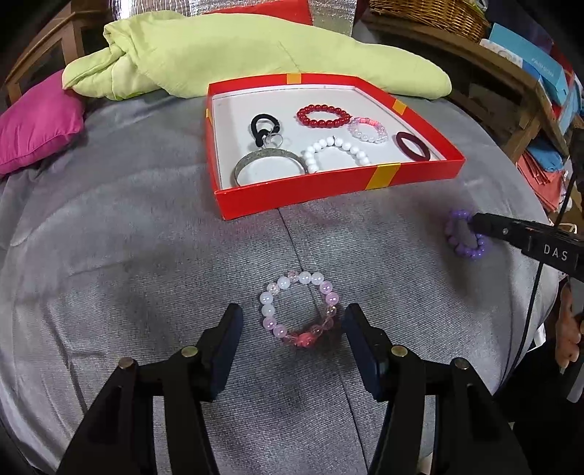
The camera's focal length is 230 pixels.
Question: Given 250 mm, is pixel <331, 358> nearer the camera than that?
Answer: Yes

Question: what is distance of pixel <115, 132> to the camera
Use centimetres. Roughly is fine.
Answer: 27

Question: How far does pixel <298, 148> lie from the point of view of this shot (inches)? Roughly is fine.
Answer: 8

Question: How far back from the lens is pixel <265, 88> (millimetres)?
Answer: 295

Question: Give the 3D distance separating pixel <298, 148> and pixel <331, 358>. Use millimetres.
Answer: 187

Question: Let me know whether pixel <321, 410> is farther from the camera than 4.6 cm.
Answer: Yes

